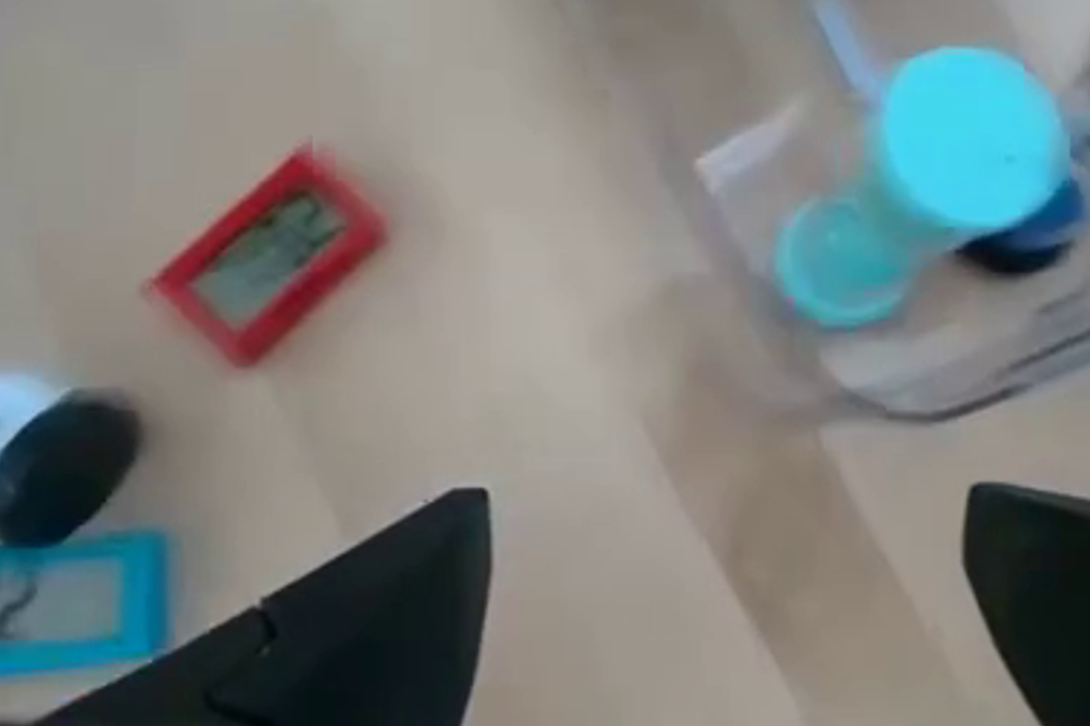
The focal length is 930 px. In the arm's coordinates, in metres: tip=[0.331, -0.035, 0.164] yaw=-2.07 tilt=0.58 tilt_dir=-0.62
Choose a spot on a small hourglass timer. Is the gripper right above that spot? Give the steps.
Small hourglass timer: pixel (30, 443)
Where the gripper would land: (643, 558)
Gap right in the picture: about -0.158 m
Gap up in the picture: about 0.025 m
Picture right, in the arm's axes = (cos(yaw), sin(yaw)) = (cos(-2.07), sin(-2.07)) = (-0.479, -0.878)
Picture up, in the arm's axes = (-sin(yaw), cos(yaw)) = (0.878, -0.479)
Move = gap right * picture right + gap up * picture up = -0.158 * (-0.479, -0.878) + 0.025 * (0.878, -0.479) = (0.098, 0.127) m
New position = tip + move = (0.331, -0.035) + (0.098, 0.127) = (0.429, 0.092) m
Distance to move = sqrt(0.098^2 + 0.127^2) = 0.160 m
Lined up (within 0.02 m)? 0.160 >= 0.02, so no
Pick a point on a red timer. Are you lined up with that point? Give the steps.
Red timer: pixel (245, 279)
Where the gripper would land: (643, 558)
Gap right in the picture: about -0.121 m
Gap up in the picture: about 0.080 m
Picture right, in the arm's axes = (cos(yaw), sin(yaw)) = (cos(-2.07), sin(-2.07)) = (-0.479, -0.878)
Picture up, in the arm's axes = (-sin(yaw), cos(yaw)) = (0.878, -0.479)
Move = gap right * picture right + gap up * picture up = -0.121 * (-0.479, -0.878) + 0.080 * (0.878, -0.479) = (0.128, 0.068) m
New position = tip + move = (0.331, -0.035) + (0.128, 0.068) = (0.459, 0.033) m
Distance to move = sqrt(0.128^2 + 0.068^2) = 0.145 m
Lined up (within 0.02 m)? 0.145 >= 0.02, so no
